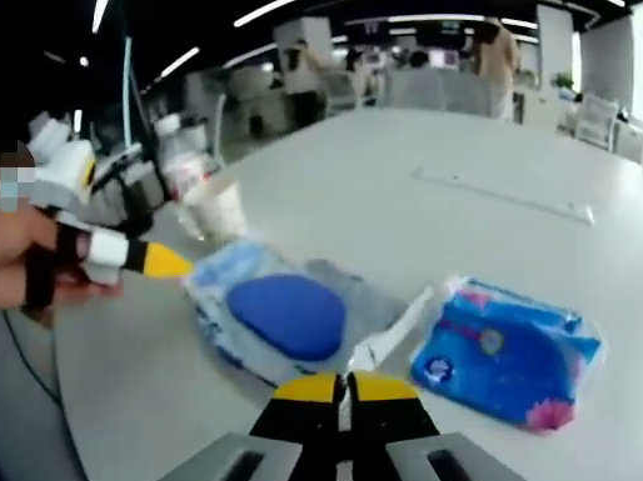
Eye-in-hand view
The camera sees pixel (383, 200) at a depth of 34.2 centimeters.
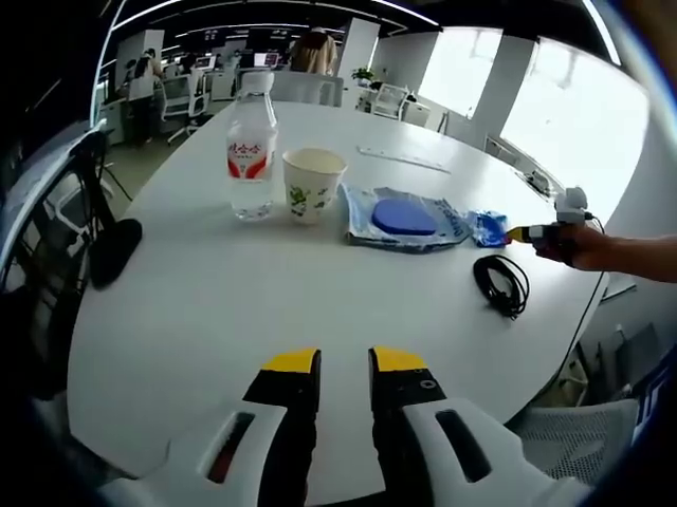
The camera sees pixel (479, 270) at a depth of 28.2 centimeters.
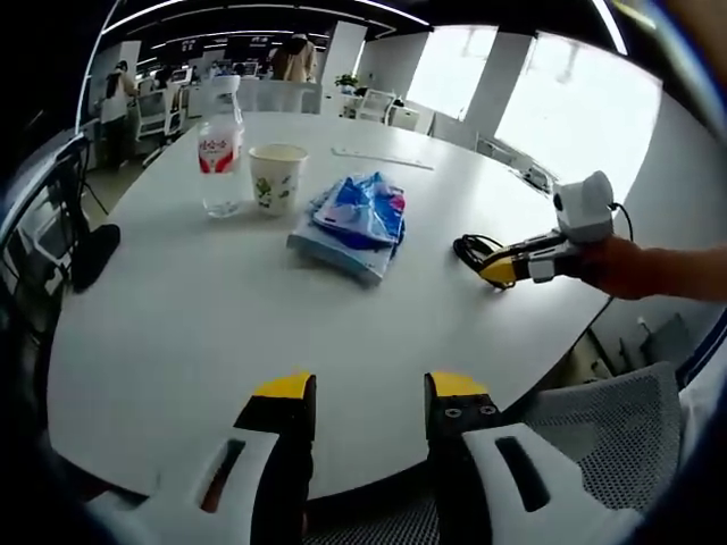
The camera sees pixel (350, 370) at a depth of 17.2 centimeters.
